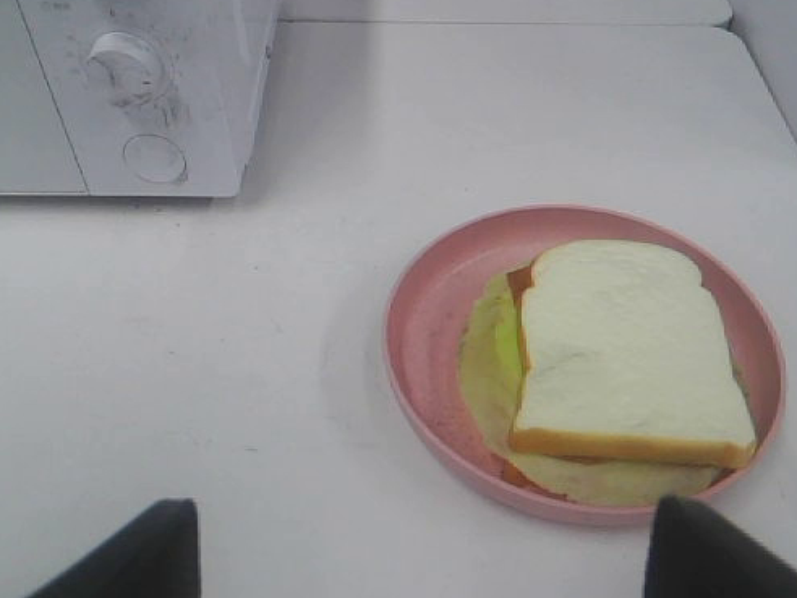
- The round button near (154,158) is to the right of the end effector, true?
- no
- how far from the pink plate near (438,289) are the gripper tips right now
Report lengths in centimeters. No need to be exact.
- approx. 36 centimeters
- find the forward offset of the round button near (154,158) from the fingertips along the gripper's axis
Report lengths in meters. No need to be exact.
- approx. 0.40 meters
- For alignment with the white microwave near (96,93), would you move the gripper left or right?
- left
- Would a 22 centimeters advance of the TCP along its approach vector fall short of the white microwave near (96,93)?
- yes
